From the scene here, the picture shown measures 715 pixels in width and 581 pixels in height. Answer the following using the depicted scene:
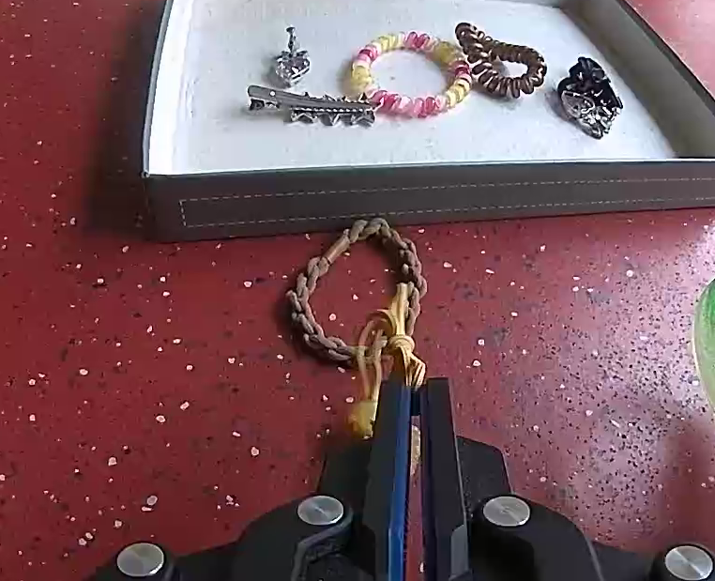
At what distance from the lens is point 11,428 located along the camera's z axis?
0.17 metres

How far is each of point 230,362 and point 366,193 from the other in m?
0.08

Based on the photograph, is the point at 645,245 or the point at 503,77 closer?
the point at 645,245

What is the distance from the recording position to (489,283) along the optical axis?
22.6 centimetres

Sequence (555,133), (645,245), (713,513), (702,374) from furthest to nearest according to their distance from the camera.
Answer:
(555,133), (645,245), (713,513), (702,374)

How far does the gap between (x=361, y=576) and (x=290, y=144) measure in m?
0.21

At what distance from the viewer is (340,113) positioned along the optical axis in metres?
0.27

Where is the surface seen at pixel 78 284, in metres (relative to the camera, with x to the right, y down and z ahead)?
(-0.110, -0.001, 0.209)

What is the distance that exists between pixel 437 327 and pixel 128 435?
117mm

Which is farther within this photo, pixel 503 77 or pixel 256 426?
pixel 503 77

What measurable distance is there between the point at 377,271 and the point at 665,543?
14.9 cm

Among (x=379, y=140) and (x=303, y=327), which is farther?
(x=379, y=140)

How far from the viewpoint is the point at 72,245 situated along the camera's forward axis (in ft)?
0.72

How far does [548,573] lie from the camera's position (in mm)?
66

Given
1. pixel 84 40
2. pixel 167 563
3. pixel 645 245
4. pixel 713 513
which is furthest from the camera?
pixel 84 40

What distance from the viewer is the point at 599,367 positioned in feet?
0.68

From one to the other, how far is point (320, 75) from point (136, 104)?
9.8 cm

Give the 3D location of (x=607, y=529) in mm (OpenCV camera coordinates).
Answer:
(82, 83, 171)

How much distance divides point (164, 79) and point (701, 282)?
0.879 ft

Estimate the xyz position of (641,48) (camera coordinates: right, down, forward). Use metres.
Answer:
(0.183, -0.156, 0.320)

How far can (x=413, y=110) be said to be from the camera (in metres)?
0.27

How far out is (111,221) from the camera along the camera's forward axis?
227 mm

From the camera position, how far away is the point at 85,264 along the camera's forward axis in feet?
0.70
